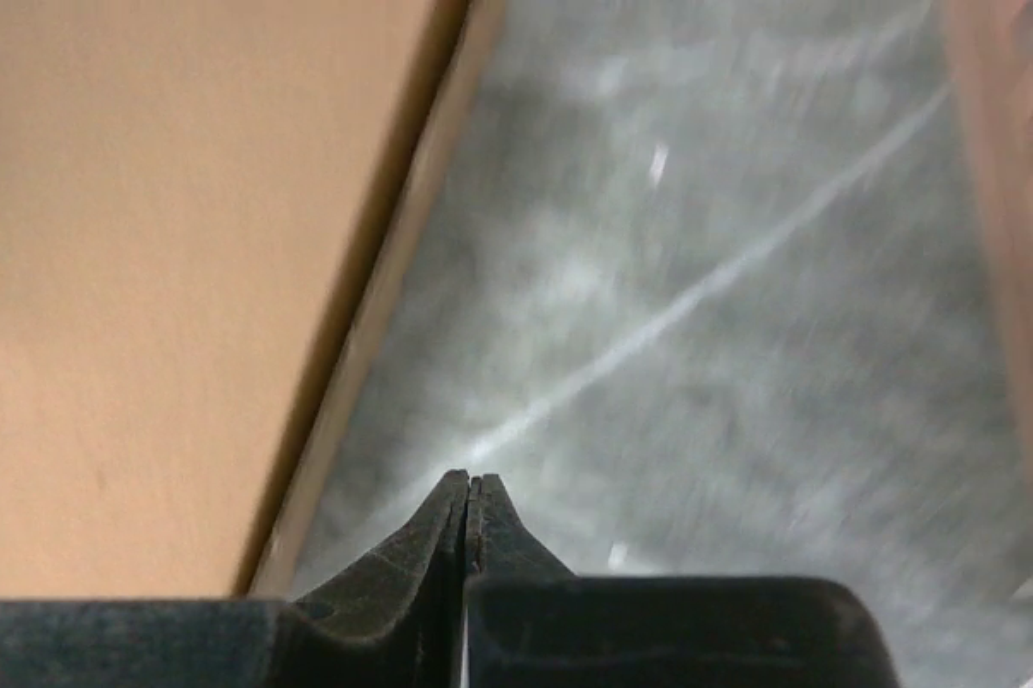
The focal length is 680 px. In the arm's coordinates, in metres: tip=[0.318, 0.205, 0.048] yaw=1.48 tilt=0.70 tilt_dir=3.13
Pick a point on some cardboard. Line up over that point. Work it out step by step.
Cardboard: pixel (170, 178)
Going straight down, the gripper lands at: (495, 439)
Offset right in the image ≈ -0.058 m
Offset up in the image ≈ 0.062 m
Image right, in the arm's axes = (cos(yaw), sin(yaw)) = (cos(1.48), sin(1.48)) = (0.091, 0.996)
Image up, in the arm's axes = (-sin(yaw), cos(yaw)) = (-0.996, 0.091)
Move = offset right * image right + offset up * image up = -0.058 * (0.091, 0.996) + 0.062 * (-0.996, 0.091) = (-0.067, -0.052) m
Goal = tip + move = (0.318, 0.205) + (-0.067, -0.052) = (0.251, 0.153) m
Length of the move = sqrt((-0.067)^2 + (-0.052)^2) = 0.085 m
Lined up already (within 0.02 m)? 0.085 >= 0.02, so no
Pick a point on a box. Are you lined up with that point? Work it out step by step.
Box: pixel (989, 33)
Going straight down, the gripper lands at: (495, 439)
Offset right in the image ≈ 0.113 m
Offset up in the image ≈ 0.102 m
Image right, in the arm's axes = (cos(yaw), sin(yaw)) = (cos(1.48), sin(1.48)) = (0.091, 0.996)
Image up, in the arm's axes = (-sin(yaw), cos(yaw)) = (-0.996, 0.091)
Move = offset right * image right + offset up * image up = 0.113 * (0.091, 0.996) + 0.102 * (-0.996, 0.091) = (-0.091, 0.122) m
Goal = tip + move = (0.318, 0.205) + (-0.091, 0.122) = (0.227, 0.327) m
Length of the move = sqrt((-0.091)^2 + 0.122^2) = 0.152 m
Lined up (within 0.02 m)? 0.152 >= 0.02, so no
